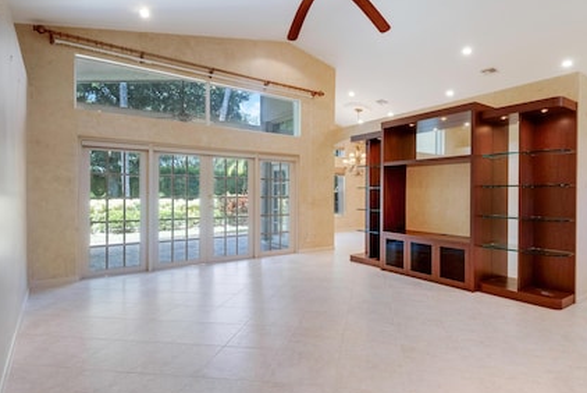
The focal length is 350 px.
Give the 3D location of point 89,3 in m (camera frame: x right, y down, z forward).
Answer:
(-2.43, -2.34, 4.50)

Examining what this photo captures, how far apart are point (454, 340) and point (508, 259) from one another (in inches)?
99.3

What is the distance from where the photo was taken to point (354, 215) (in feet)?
39.8

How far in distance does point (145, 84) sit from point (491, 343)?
18.8 ft

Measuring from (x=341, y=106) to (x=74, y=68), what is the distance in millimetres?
6263

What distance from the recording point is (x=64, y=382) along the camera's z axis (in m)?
2.44

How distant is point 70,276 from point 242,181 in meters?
2.93

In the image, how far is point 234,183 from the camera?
6.52m

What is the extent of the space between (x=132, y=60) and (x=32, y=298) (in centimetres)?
347

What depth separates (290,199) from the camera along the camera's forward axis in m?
7.18

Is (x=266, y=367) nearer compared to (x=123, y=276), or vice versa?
(x=266, y=367)

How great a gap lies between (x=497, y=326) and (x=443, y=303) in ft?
2.54

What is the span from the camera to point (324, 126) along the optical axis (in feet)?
24.4

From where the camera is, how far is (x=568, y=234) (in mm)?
3736

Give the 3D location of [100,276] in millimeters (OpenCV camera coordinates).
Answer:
(-2733, 1152, 5350)

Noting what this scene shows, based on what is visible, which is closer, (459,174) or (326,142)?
(459,174)

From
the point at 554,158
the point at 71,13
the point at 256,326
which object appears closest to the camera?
the point at 256,326

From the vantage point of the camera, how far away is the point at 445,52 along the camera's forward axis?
19.0ft

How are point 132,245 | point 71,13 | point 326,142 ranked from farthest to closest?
1. point 326,142
2. point 132,245
3. point 71,13

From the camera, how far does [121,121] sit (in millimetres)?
5443

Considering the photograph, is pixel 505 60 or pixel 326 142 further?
pixel 326 142

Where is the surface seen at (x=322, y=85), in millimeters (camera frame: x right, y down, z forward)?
(655, -2368, 7443)

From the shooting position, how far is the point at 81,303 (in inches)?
164
